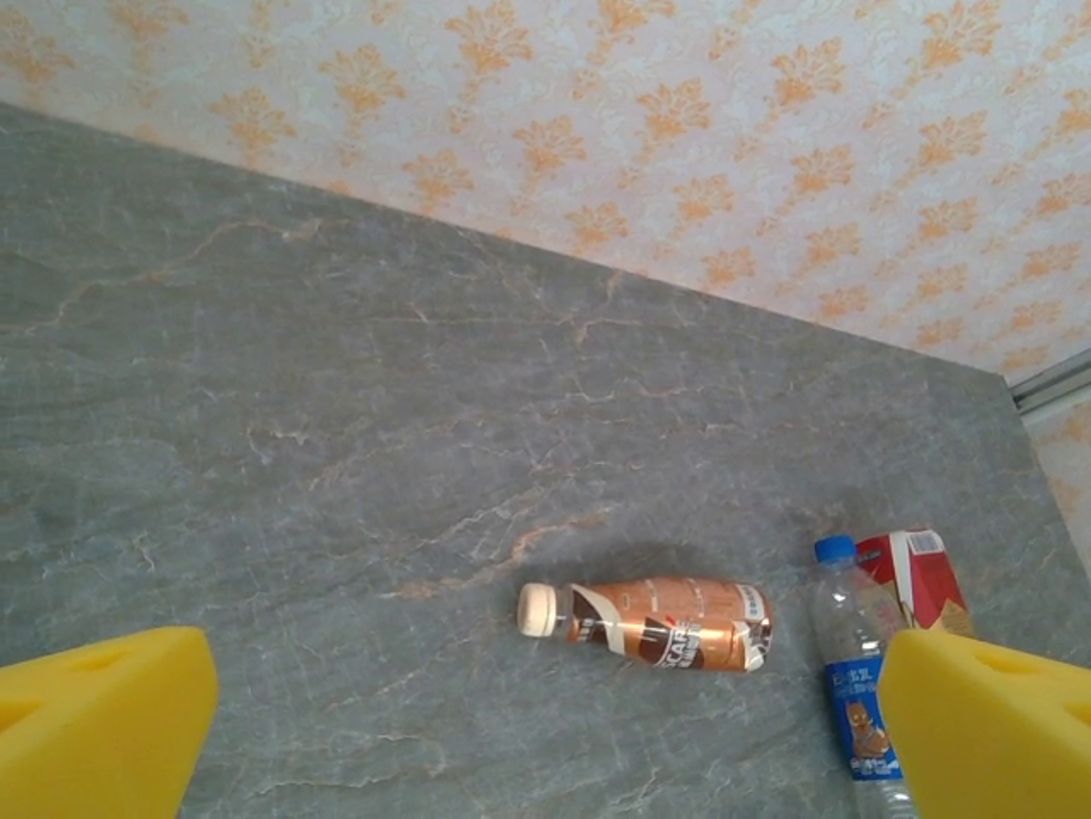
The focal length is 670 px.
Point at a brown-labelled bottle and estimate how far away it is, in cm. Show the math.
Location: (660, 621)
Edges: (519, 613), (771, 628)
Size in pixels = √((771 - 519)² + (628 - 613)²) = 252 px
Physical size ≈ 16.5 cm
Distance from the camera = focal length · physical size / size in pixels = 670 · 16.5 / 252 = 43.9 cm
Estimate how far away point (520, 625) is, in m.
0.42
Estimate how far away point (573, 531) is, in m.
0.48
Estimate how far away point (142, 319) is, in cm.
42.8
